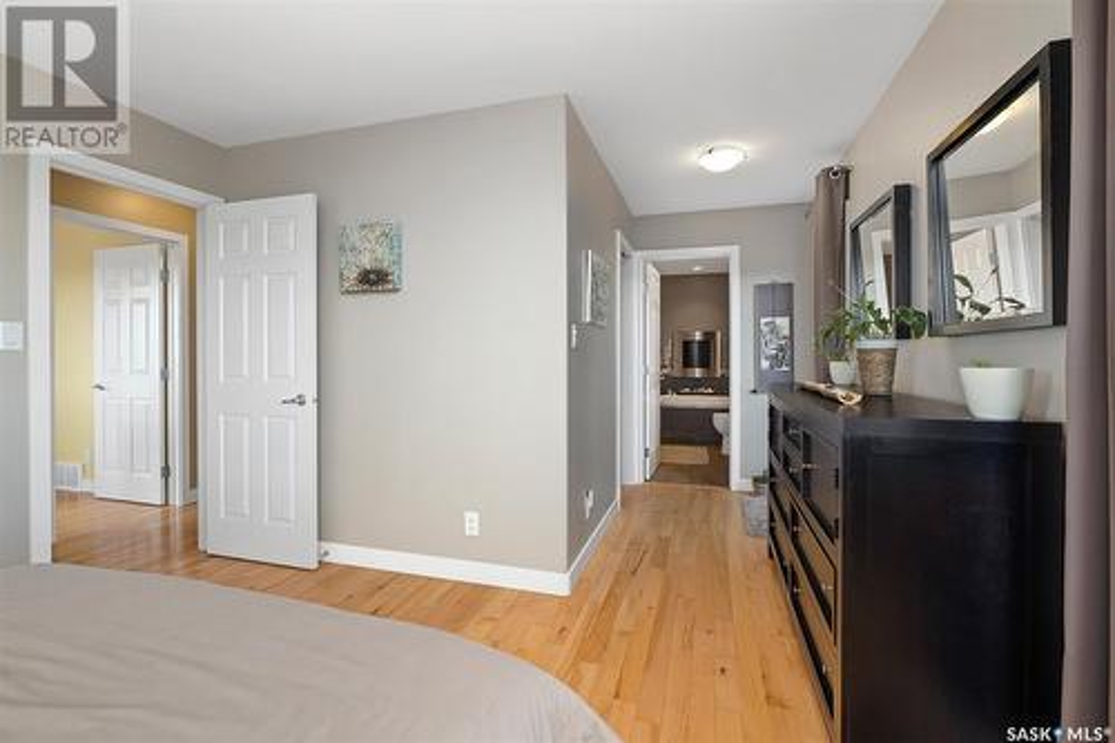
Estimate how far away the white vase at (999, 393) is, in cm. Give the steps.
Edges: (961, 387), (1030, 387)
Real size: about 17.5 cm
Size in the image = 1030 - 961 = 69 px
Focal length: about 510 px
Depth = focal length * real size / size in the image = 510 * 17.5 / 69 = 129.3 cm
